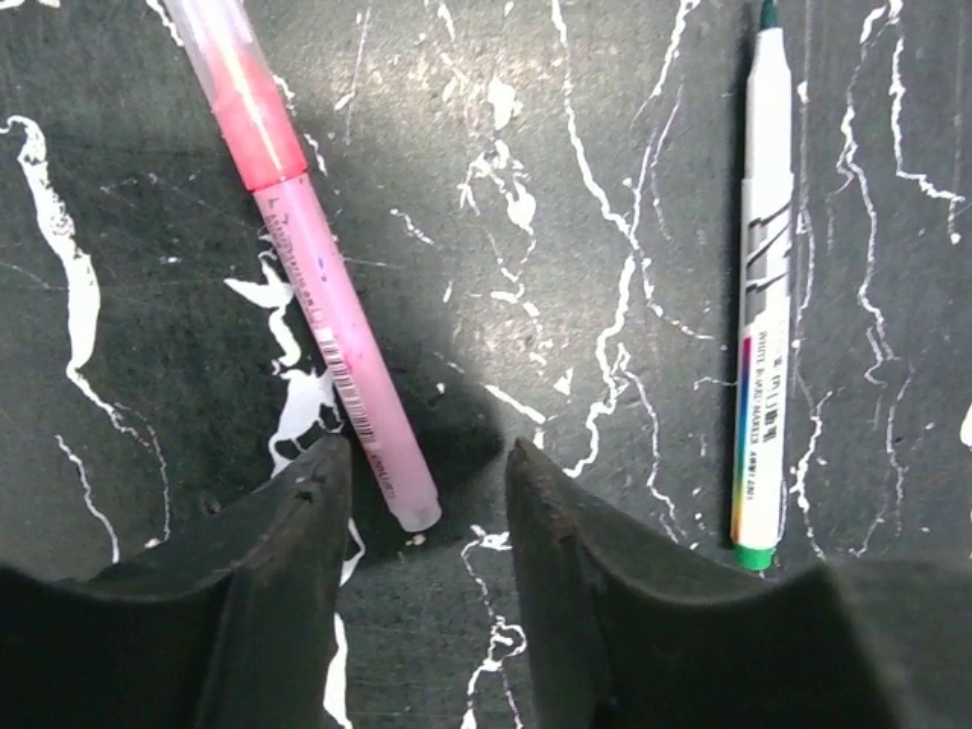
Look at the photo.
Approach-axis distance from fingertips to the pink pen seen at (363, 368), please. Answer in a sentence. It's 0.2 in.
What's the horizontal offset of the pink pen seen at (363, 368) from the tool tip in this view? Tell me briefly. 0.5 in to the left, approximately.
